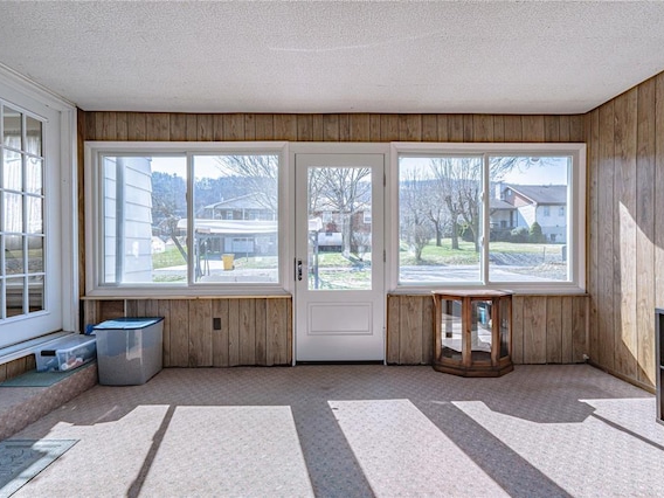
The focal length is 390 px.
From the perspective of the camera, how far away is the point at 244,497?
72.9 inches

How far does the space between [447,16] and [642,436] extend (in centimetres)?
274

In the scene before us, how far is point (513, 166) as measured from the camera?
12.6 ft

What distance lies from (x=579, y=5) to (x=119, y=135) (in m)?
3.76

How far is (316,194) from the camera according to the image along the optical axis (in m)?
3.81

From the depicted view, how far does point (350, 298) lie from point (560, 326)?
210cm

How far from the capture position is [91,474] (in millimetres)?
2051

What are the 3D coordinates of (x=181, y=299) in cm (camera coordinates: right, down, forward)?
(-144, 49, 377)

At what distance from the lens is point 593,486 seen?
1877 millimetres

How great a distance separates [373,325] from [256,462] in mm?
1907

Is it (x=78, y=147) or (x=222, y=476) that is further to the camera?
(x=78, y=147)

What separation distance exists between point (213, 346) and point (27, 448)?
1641mm

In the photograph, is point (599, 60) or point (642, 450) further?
point (599, 60)

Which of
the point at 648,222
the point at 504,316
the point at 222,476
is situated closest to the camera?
the point at 222,476

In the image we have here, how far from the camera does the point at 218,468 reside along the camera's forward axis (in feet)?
6.85

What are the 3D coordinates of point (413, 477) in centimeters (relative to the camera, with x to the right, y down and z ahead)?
(42, 117, 198)

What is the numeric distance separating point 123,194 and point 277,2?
2.62m

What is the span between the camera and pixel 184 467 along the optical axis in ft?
6.90

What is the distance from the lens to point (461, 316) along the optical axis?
3.48 metres

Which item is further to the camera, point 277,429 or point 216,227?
point 216,227

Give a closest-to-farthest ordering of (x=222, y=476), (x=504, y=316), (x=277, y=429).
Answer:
(x=222, y=476)
(x=277, y=429)
(x=504, y=316)

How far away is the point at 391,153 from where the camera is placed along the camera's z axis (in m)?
3.78

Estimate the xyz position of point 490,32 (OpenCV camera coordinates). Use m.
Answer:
(0.95, -1.29, 2.30)
